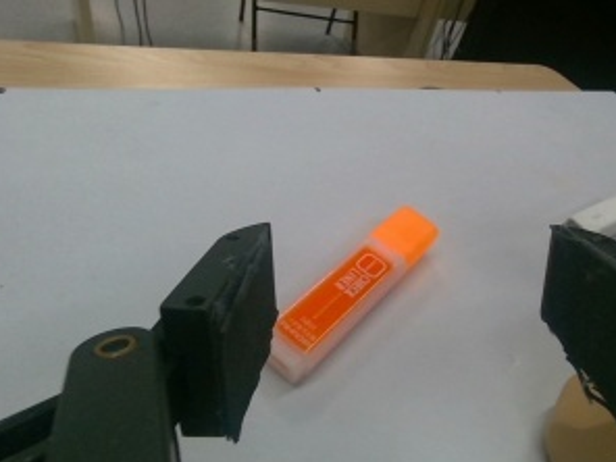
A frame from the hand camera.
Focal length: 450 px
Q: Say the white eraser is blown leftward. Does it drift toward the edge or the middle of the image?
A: the middle
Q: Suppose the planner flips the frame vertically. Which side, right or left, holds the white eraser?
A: right
